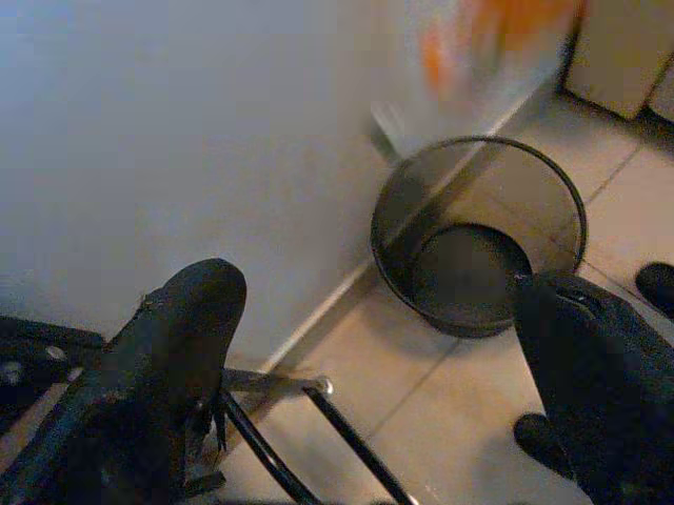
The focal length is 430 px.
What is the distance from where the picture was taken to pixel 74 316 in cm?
34.7

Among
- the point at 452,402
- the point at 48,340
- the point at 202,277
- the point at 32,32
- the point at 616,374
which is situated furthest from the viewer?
the point at 452,402

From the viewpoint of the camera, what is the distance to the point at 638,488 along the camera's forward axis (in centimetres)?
6.3

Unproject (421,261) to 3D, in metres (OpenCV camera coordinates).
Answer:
(0.146, 0.009, 0.786)

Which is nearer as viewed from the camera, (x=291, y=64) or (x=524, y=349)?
(x=524, y=349)

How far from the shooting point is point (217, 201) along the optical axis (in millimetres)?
389

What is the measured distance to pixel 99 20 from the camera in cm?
23.7

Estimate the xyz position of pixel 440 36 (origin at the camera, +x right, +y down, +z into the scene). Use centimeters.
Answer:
(10.7, -23.7, 46.1)

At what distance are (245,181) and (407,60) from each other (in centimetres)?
21.3

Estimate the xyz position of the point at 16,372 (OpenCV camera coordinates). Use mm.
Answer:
(-209, 75, 278)

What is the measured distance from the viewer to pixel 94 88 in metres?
0.257

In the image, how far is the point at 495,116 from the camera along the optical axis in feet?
2.357

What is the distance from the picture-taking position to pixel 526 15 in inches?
21.38

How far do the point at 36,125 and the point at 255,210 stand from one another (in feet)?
0.696

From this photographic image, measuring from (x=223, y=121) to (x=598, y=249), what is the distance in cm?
66.8

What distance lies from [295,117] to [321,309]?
418 millimetres

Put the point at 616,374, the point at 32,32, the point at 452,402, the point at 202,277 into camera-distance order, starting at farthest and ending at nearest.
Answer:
the point at 452,402 → the point at 32,32 → the point at 202,277 → the point at 616,374

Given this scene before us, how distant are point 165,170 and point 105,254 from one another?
0.080m

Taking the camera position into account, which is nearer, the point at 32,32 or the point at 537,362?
the point at 537,362

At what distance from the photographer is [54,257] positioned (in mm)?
305

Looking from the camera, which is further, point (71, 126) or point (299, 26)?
point (299, 26)

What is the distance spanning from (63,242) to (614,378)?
337 millimetres

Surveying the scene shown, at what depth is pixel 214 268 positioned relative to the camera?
0.307ft
